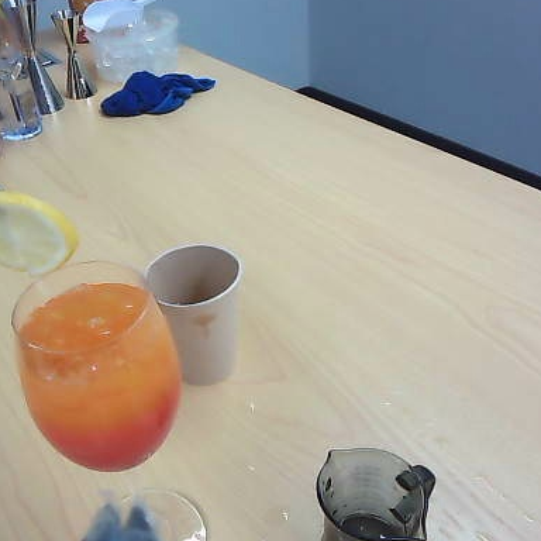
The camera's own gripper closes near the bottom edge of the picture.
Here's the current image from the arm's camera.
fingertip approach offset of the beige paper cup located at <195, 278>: 37.7 centimetres
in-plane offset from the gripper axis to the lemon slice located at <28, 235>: Left 6.3 centimetres, down 5.1 centimetres
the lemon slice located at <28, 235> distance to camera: 27.9 centimetres
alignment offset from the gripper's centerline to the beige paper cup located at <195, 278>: Right 0.9 centimetres, down 19.6 centimetres
